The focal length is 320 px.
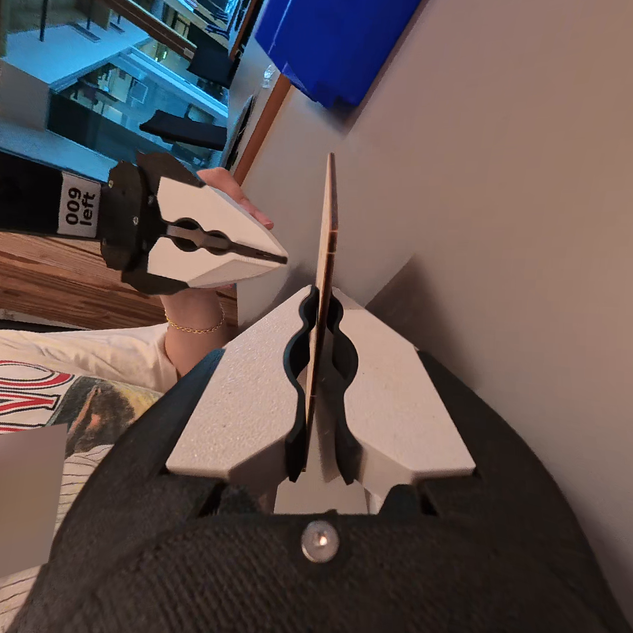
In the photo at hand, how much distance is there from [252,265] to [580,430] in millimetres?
156

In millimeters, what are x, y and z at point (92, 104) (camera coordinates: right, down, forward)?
(-3234, -3071, 4691)

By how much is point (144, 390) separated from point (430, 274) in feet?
1.16

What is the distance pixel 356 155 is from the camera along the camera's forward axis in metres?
0.32

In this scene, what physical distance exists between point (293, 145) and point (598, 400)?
499mm

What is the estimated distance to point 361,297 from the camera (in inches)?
9.55

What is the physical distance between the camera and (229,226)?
0.575ft

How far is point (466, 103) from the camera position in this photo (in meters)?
0.21

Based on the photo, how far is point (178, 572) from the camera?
0.05 m

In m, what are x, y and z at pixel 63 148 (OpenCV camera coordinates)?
(-3.359, -2.232, 4.321)

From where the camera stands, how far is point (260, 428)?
7.2 centimetres

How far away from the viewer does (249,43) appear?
1311mm

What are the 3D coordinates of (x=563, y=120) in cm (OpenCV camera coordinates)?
(11.7, -9.3, 15.2)

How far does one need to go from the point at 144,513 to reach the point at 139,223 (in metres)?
0.20

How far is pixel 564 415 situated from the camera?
119 mm

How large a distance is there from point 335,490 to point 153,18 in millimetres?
5644

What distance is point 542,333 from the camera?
13.3 centimetres
